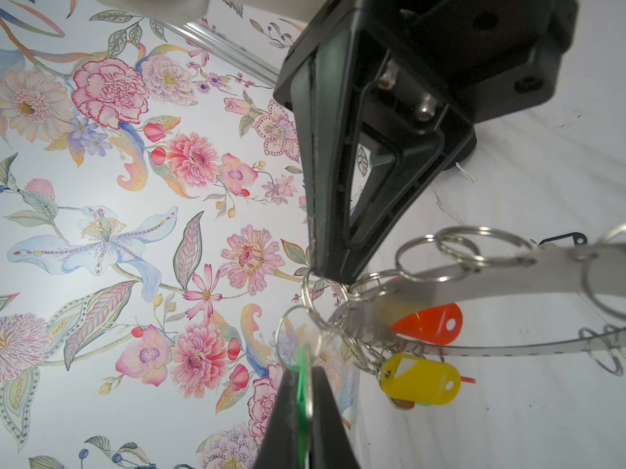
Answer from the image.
[INFO] measured depth of the spot at pixel 155,162 (cm): 59.1
[INFO] nearer item, the spot at pixel 110,104 vs the spot at pixel 571,161: spot at pixel 571,161
[INFO] the spot at pixel 161,295 camera depth (cm): 53.0
[INFO] depth at the spot at pixel 160,239 (cm): 55.6
[INFO] the spot at pixel 566,178 distance to camera (cm): 36.7
[INFO] depth of the spot at pixel 88,161 (cm): 53.0
[INFO] the spot at pixel 155,162 to the spot at pixel 566,178 straight line (cm): 72.3
[INFO] line length the spot at pixel 88,161 to the spot at pixel 160,239 (cm): 20.1
